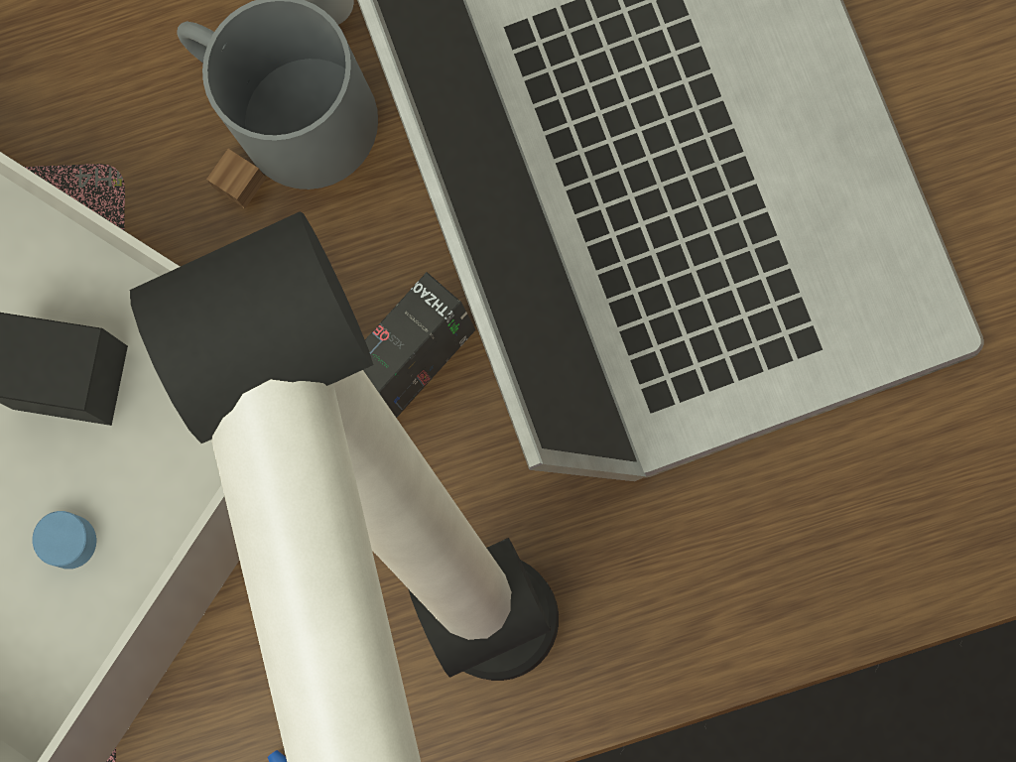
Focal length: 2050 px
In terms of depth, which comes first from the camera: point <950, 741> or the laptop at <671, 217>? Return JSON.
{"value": "laptop at <671, 217>"}

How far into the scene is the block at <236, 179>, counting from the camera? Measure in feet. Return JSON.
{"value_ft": 4.2}

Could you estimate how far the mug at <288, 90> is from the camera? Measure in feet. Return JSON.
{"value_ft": 4.3}

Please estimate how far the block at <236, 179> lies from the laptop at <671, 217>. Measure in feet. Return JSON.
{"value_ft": 0.9}

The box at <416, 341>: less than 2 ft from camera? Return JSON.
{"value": false}

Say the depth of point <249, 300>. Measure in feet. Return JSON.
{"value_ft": 2.1}

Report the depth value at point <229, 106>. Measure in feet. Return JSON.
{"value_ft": 4.1}

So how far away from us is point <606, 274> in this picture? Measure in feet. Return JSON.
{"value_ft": 4.1}

